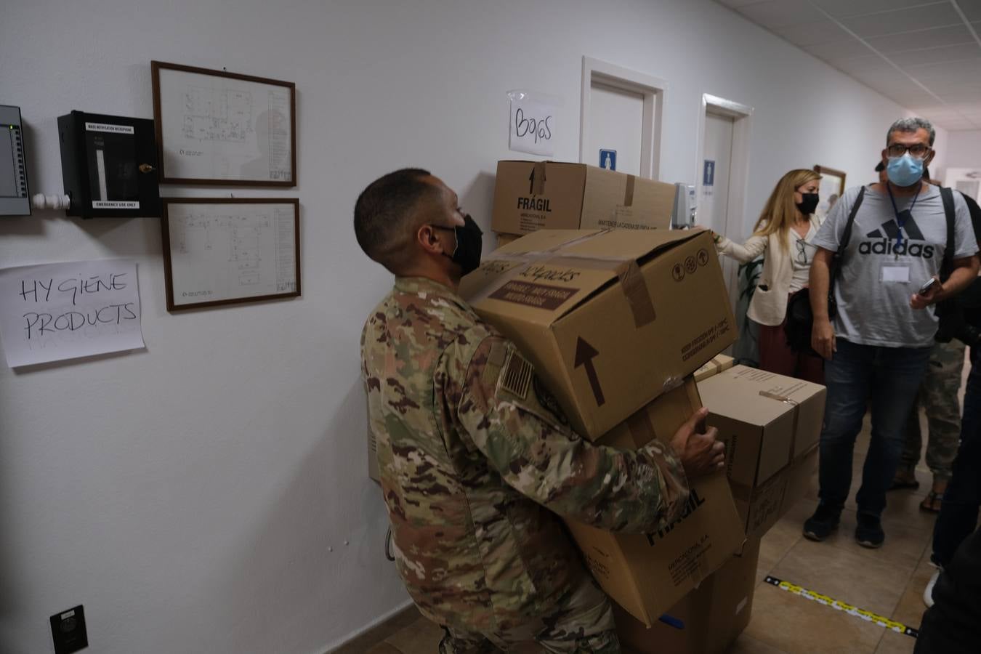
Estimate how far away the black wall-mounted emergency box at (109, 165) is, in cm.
132.0
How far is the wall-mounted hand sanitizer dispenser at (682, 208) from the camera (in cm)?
323.6
